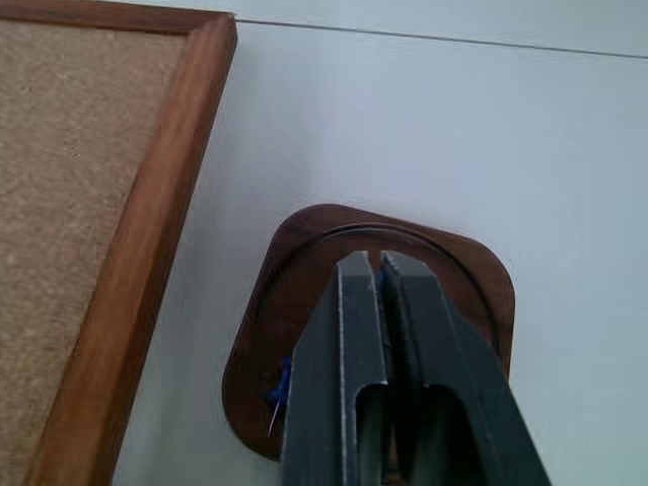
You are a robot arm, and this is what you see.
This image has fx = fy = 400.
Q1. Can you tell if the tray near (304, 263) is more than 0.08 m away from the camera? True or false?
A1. true

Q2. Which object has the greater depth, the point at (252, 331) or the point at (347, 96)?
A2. the point at (347, 96)

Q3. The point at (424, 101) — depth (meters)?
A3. 0.20 m

